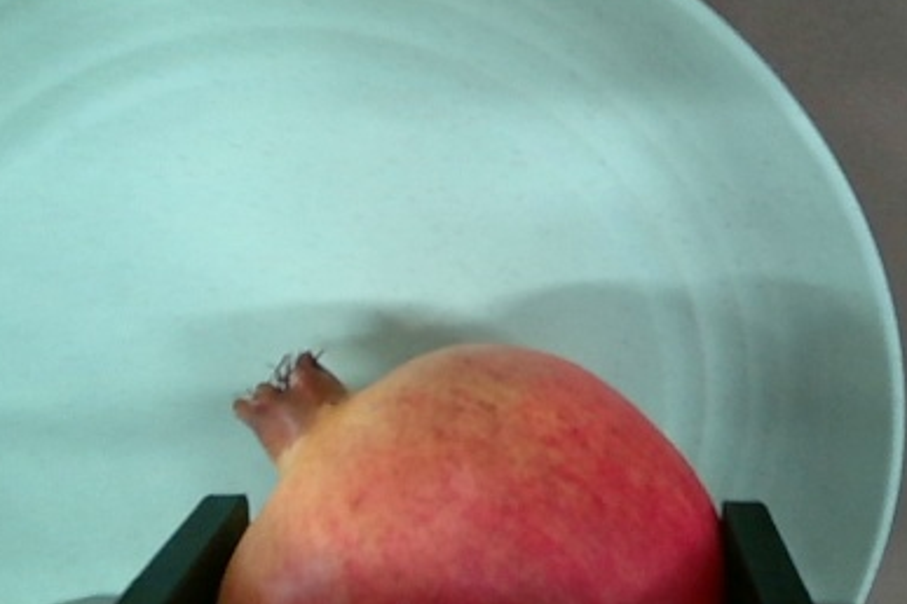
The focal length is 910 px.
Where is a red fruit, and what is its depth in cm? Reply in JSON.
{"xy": [476, 570], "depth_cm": 11.5}
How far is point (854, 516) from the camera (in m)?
0.175
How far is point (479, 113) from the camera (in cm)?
16.4
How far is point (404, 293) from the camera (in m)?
0.175
